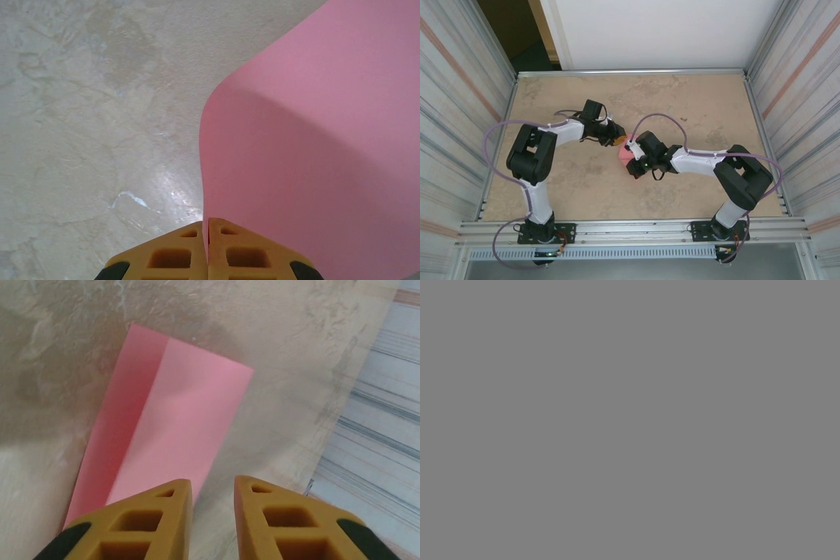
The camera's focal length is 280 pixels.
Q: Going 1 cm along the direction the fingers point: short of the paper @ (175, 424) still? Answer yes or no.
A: Yes.
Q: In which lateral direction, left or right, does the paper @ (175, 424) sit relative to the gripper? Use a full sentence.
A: Relative to my fingers, the paper @ (175, 424) is on my left.
